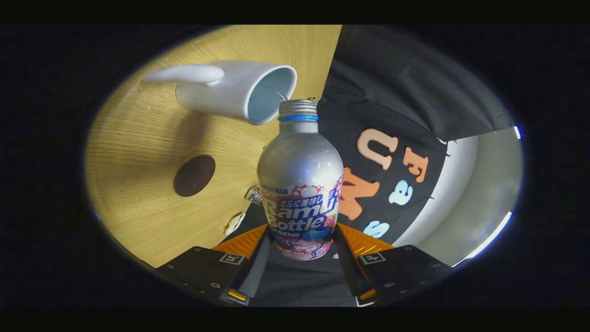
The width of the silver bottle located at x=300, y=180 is 5.4 cm.
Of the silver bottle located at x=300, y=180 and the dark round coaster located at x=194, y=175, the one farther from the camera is the dark round coaster.
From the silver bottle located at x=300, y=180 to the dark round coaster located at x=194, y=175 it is 20.9 cm.
